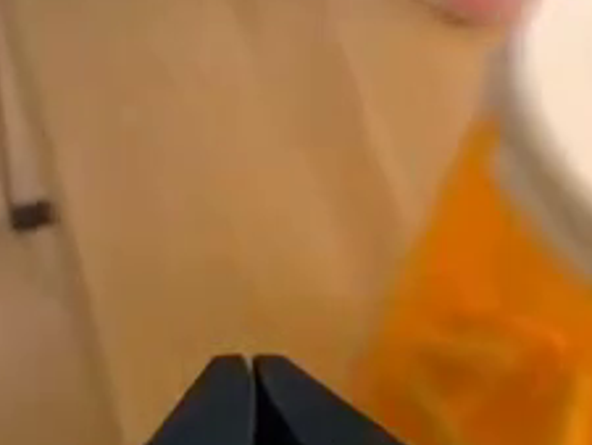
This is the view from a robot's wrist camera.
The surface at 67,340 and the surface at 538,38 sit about 23 cm from each other.
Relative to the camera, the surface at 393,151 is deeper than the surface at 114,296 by 3 cm.
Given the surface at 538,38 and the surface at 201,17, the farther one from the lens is the surface at 201,17.
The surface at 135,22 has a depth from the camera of 18 cm.
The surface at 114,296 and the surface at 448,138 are 7 cm apart.
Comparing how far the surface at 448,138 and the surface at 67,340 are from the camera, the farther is the surface at 67,340.
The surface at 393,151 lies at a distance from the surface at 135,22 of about 6 cm.
